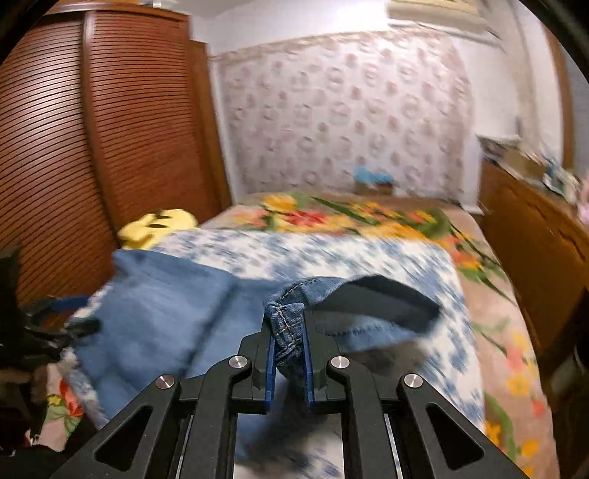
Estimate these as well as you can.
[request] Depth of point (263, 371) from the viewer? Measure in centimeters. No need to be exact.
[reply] Around 7 centimetres.
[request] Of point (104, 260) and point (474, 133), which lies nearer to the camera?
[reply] Point (104, 260).
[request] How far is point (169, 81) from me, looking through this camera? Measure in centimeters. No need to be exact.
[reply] Around 94 centimetres.
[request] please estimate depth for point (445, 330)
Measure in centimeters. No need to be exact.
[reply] Around 24 centimetres.
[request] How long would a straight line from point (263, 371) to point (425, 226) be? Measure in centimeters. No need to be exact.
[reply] Around 118 centimetres.
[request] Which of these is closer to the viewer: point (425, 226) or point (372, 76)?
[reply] Point (425, 226).
